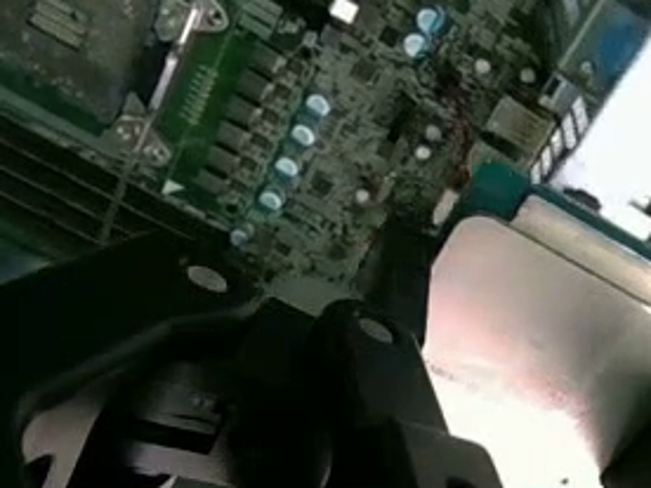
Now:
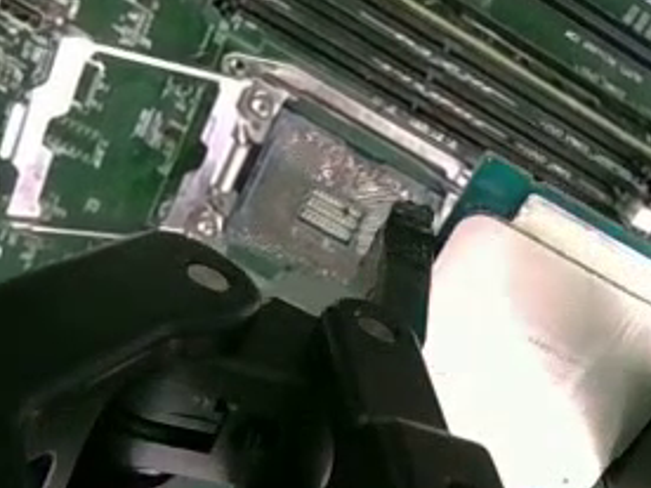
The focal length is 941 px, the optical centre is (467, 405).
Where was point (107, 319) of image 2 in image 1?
on the gripper
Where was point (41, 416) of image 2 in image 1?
on the gripper
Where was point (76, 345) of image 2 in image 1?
on the gripper
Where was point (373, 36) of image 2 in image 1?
out of view
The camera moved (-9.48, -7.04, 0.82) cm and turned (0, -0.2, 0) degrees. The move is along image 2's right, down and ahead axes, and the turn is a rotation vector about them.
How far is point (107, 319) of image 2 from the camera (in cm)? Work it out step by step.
Match in image 1: it moves with the camera, so can't triangulate
Estimated depth ≈ 9.1 cm
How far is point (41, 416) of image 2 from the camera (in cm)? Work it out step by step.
Match in image 1: it moves with the camera, so can't triangulate
Estimated depth ≈ 7.8 cm
